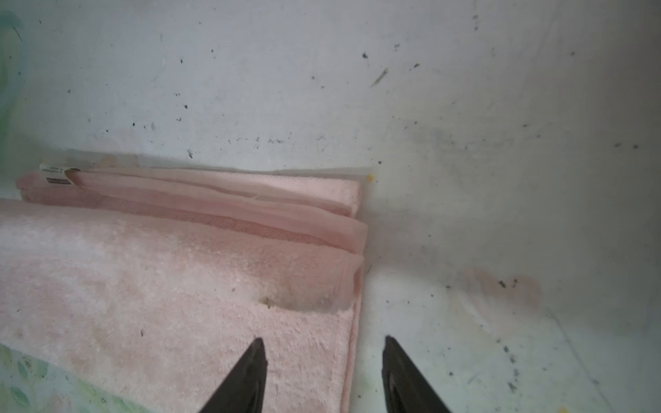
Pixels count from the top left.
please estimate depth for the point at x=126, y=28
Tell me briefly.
The distance between the lens and the point at x=126, y=28 is 17.1 cm.
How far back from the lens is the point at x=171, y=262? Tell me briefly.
Relative to the camera, the point at x=171, y=262 sits at a depth of 12.1 cm.
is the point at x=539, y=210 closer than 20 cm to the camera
yes
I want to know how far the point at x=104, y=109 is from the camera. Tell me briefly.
From the viewpoint of this photo, the point at x=104, y=109 is 18.3 cm away.
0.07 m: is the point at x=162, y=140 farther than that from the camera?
yes
